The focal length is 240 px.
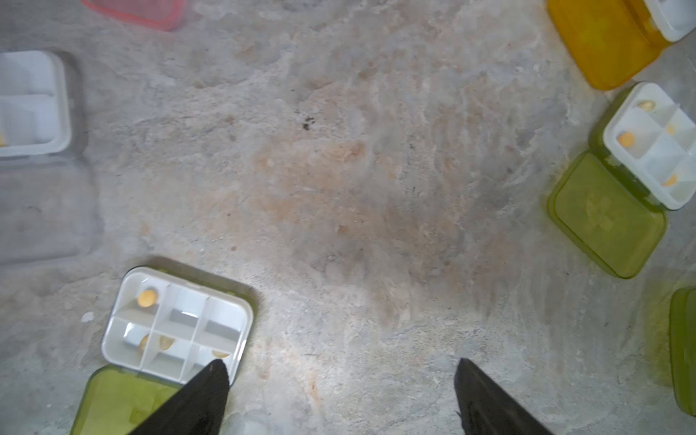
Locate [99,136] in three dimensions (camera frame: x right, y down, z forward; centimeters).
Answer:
(-18.3, -6.8, 18.8)

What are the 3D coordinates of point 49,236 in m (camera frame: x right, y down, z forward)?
(-0.218, 0.004, 0.184)

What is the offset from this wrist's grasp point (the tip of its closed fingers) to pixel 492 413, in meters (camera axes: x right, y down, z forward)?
(0.045, -0.001, -0.024)

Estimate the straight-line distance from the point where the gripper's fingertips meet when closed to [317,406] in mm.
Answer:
133

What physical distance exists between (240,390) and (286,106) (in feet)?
0.710

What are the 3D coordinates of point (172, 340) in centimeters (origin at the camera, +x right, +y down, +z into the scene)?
(-12.9, 7.9, 19.0)

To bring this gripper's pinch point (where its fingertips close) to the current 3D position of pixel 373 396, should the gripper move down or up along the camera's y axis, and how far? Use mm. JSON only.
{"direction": "down", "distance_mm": 77}

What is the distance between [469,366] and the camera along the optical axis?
0.086 m

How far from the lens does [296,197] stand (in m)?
0.199

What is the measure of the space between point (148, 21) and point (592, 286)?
42.9 centimetres

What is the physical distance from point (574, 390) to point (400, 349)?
0.539 ft

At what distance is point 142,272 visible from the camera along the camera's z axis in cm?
18.3

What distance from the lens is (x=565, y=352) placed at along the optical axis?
21.6cm

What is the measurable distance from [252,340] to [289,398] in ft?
0.174

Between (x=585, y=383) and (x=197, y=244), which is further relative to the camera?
(x=585, y=383)

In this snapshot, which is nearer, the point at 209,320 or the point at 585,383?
the point at 209,320

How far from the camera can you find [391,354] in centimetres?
20.4

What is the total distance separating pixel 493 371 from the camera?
210 mm

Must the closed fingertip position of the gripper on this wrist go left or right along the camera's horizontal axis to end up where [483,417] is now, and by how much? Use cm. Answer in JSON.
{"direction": "right", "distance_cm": 4.5}

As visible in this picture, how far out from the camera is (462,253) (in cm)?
21.0

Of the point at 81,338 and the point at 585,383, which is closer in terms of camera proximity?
the point at 81,338

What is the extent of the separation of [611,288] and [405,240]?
0.196 metres

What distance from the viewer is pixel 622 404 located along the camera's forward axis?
0.721ft

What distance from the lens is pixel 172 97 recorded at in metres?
0.193

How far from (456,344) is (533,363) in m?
0.074
